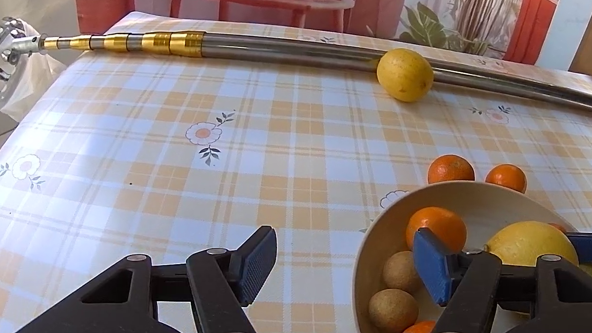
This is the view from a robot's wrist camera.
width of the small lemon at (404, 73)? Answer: I'd put it at 5.9 cm.
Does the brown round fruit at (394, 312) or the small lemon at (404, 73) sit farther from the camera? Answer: The small lemon is more distant.
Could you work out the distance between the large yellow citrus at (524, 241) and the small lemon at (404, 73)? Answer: Roughly 21.9 cm in a straight line.
